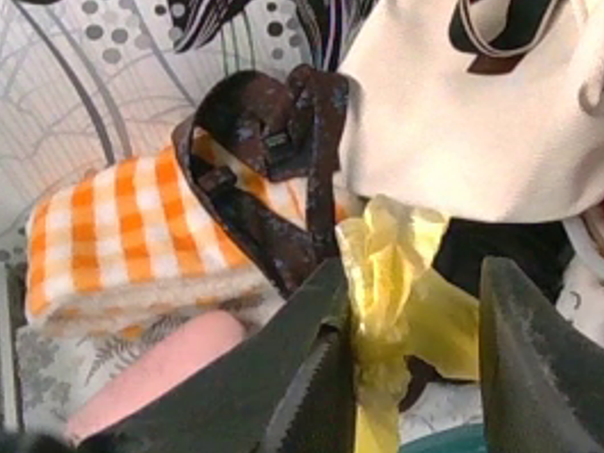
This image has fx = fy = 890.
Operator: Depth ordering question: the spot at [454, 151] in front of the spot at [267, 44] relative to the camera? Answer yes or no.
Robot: Yes
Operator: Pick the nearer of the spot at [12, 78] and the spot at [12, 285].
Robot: The spot at [12, 78]
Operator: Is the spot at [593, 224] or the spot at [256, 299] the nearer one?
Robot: The spot at [593, 224]
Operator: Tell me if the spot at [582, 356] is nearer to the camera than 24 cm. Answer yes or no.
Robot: Yes
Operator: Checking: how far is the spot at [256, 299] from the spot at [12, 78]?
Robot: ~27.5 cm
